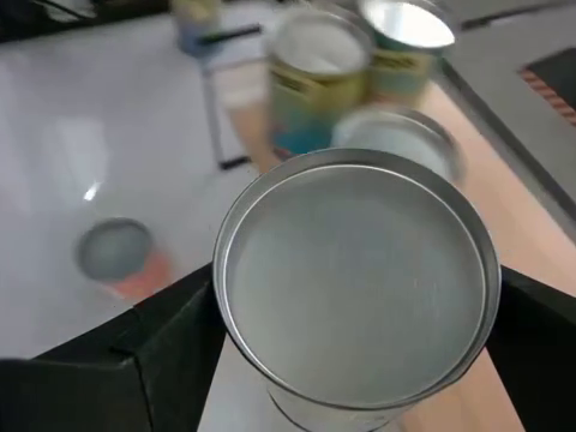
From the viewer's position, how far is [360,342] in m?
0.086

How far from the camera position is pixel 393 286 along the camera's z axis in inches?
3.63

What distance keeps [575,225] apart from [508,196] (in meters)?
1.483

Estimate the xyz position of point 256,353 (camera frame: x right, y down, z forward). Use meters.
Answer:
(-0.007, 0.030, 0.086)

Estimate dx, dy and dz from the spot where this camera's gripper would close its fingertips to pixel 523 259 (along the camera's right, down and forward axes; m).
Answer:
(0.162, 0.015, 0.179)

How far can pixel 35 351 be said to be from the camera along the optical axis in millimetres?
381

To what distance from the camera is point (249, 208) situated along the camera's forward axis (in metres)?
0.103

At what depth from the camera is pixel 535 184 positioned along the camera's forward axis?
1.534 m

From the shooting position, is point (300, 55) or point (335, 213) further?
point (300, 55)

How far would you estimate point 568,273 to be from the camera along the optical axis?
0.282 metres

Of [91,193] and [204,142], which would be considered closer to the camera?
[91,193]

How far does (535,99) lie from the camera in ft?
5.829

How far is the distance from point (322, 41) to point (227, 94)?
12.7 cm

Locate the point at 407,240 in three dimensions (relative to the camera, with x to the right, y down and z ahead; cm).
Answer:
(3.0, 0.6, 9.7)

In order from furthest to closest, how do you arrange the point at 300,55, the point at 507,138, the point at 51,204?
1. the point at 507,138
2. the point at 51,204
3. the point at 300,55

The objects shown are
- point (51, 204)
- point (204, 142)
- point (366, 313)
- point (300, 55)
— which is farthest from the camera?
point (204, 142)

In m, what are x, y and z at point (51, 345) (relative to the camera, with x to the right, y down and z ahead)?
(-0.220, 0.120, 0.384)

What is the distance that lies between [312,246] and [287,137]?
20.4 cm

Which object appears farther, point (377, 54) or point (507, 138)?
point (507, 138)

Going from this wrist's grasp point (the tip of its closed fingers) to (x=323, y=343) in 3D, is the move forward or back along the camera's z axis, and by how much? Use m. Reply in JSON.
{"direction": "back", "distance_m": 0.021}

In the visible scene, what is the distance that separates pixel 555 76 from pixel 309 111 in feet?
7.211

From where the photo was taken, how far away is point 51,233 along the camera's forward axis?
43.9 centimetres

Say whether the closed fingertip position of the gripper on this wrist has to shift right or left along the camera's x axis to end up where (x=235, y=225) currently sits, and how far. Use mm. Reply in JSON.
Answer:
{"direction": "left", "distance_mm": 34}

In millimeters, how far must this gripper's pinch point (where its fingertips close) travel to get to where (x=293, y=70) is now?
169

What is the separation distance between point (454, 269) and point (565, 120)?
83.52 inches

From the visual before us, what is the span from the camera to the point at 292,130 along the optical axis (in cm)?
28.1

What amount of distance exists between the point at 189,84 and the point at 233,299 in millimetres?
519
